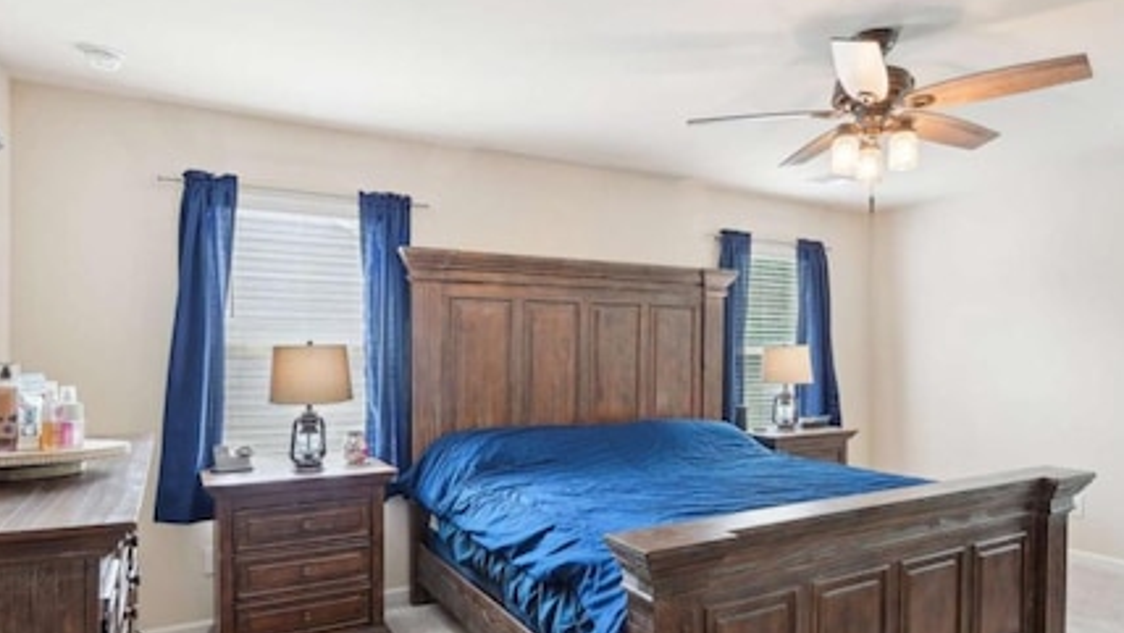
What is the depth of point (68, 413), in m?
1.74
